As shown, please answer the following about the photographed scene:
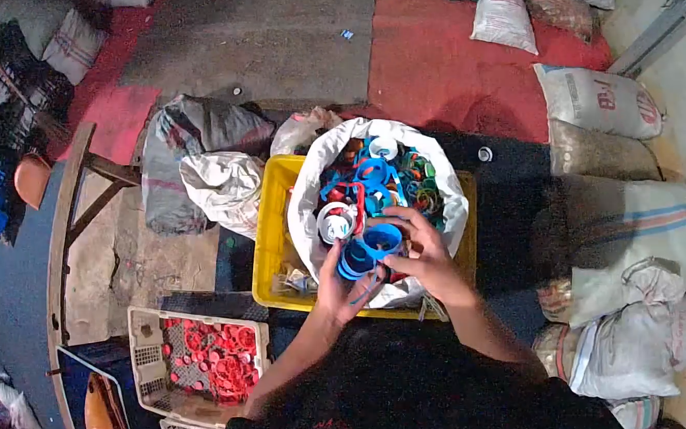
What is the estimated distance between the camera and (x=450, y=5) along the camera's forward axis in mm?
1663

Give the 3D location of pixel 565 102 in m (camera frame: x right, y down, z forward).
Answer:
(1.124, -0.568, 1.250)

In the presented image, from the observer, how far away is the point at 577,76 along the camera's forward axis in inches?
48.16

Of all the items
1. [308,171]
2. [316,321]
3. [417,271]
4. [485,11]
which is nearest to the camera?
[417,271]

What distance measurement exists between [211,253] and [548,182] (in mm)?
1647

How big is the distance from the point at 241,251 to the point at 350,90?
3.284 ft

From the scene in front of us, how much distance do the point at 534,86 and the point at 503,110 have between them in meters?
0.294

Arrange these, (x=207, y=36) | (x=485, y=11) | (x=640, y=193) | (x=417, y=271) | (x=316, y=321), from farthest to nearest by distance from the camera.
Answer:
(x=207, y=36) > (x=485, y=11) > (x=640, y=193) > (x=316, y=321) > (x=417, y=271)

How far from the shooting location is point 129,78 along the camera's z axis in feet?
6.143

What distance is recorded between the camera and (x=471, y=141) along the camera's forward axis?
1490mm

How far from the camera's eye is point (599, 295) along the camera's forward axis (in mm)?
843

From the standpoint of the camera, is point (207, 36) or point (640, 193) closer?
point (640, 193)

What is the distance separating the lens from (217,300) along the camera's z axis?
0.970m

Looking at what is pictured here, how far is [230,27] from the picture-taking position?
1.770 metres

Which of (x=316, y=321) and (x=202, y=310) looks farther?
(x=202, y=310)

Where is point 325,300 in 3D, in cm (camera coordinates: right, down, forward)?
(-3.0, 13.6, 49.2)

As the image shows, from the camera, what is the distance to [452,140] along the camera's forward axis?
150.7 cm

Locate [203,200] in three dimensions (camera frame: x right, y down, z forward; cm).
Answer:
(-53.3, -4.4, 112.1)

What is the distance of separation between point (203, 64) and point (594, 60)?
102.21 inches

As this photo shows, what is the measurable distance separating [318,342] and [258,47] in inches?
71.63

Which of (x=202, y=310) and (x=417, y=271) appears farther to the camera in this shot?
(x=202, y=310)

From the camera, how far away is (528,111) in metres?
1.421

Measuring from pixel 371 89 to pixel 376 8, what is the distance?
648 millimetres
